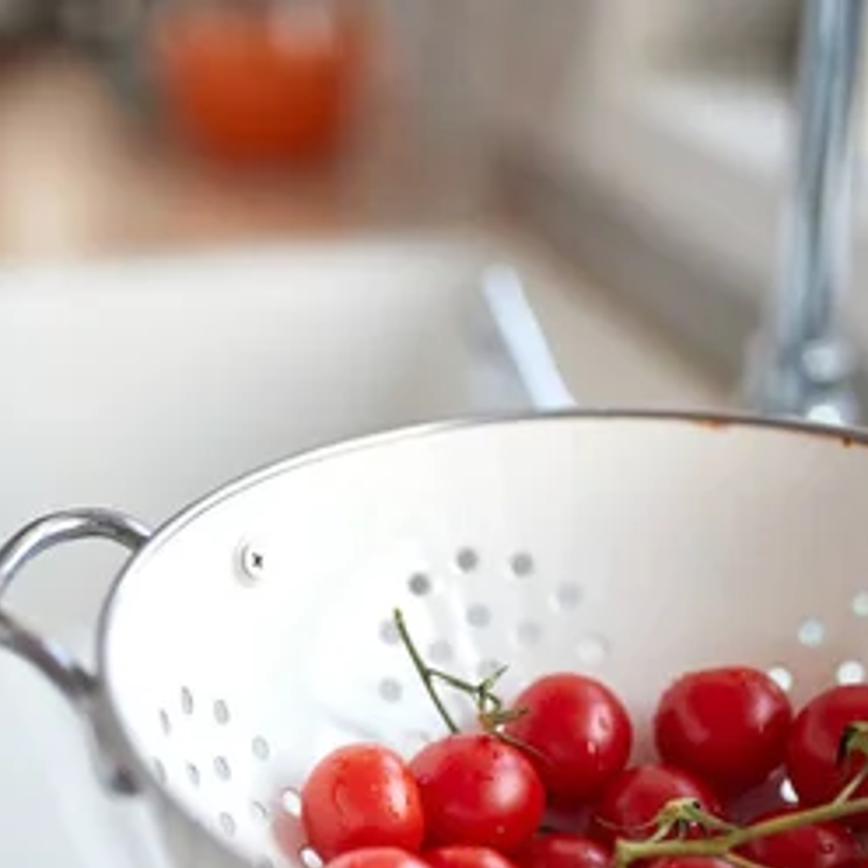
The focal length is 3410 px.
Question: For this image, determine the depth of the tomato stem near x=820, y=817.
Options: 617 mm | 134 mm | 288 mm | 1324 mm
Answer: 617 mm

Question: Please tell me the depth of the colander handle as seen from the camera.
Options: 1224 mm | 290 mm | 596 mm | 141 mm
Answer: 596 mm

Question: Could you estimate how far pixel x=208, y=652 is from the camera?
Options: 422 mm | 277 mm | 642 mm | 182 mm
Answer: 642 mm

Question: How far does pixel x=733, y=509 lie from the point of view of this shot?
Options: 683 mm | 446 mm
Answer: 683 mm

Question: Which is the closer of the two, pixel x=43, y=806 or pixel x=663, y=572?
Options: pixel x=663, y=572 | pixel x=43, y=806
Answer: pixel x=663, y=572

